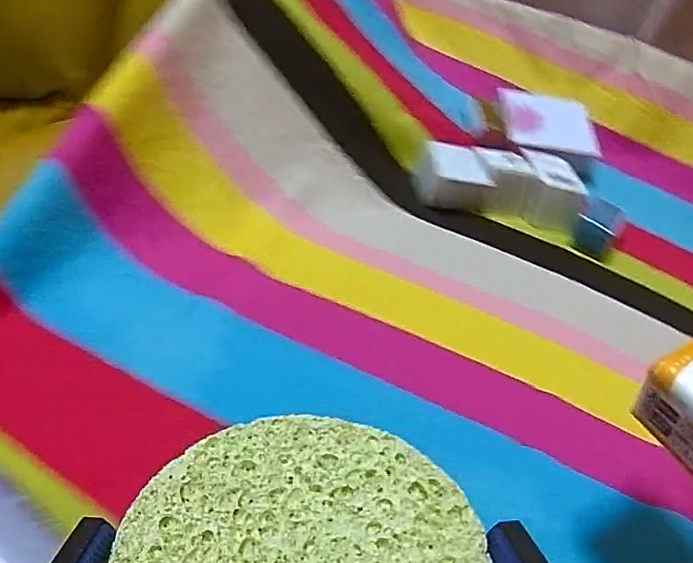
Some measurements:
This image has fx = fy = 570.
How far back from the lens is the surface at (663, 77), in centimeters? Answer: Around 49.1 centimeters.
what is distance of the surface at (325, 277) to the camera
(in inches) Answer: Around 13.0 inches.
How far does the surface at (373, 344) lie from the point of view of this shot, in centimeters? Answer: Around 29.0 centimeters.
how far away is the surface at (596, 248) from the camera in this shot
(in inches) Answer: Around 16.0 inches.
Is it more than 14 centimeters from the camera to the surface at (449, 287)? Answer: Yep.
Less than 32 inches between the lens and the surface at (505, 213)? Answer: Yep.
